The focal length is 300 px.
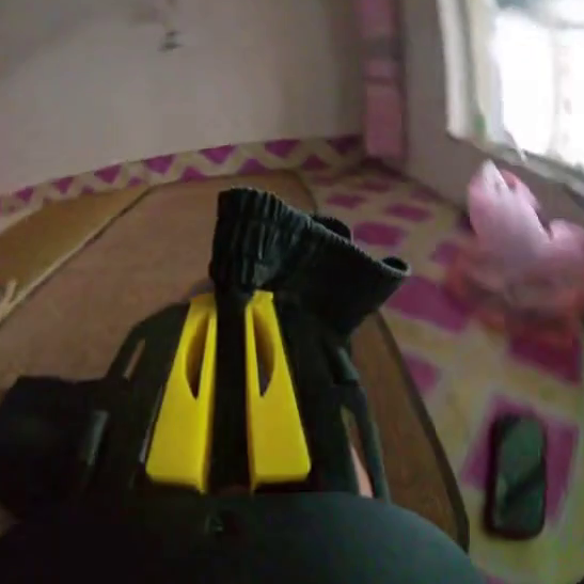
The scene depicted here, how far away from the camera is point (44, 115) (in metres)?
1.558

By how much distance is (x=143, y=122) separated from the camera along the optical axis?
177.9 centimetres

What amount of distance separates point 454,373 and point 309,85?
6.602ft

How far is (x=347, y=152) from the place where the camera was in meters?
2.077

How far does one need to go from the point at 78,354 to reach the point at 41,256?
0.793 m

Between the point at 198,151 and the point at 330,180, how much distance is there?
963 millimetres

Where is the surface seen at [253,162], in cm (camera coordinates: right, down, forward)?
(-25.0, -92.0, 204.9)

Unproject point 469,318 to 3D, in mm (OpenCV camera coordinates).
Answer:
(441, 63, 697)

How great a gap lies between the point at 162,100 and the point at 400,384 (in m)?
2.180

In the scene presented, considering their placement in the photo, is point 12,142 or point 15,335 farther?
point 12,142

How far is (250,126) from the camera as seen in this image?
1.923 metres

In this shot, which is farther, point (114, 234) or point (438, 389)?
point (114, 234)

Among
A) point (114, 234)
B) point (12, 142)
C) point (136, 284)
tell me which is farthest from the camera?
point (12, 142)

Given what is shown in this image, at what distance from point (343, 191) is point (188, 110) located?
122.1cm

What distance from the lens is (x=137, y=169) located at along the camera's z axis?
1.938m

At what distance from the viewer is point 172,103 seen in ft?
5.736

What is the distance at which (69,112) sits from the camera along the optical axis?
1606 mm

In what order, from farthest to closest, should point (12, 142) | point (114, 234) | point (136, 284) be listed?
point (12, 142), point (114, 234), point (136, 284)

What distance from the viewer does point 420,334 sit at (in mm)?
652

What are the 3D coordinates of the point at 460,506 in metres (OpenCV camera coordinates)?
(0.250, 0.290, 0.334)

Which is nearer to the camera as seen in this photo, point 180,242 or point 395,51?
point 180,242

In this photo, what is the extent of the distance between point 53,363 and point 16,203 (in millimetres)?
2444

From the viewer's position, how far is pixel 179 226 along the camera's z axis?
1196mm
